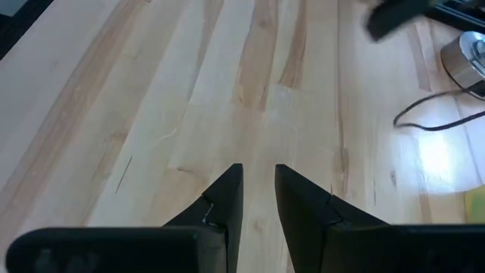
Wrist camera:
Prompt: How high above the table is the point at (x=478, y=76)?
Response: 2.6 cm

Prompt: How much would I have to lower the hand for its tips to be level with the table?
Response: 13.7 cm

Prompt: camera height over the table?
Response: 23.8 cm

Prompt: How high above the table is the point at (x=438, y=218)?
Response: 0.0 cm

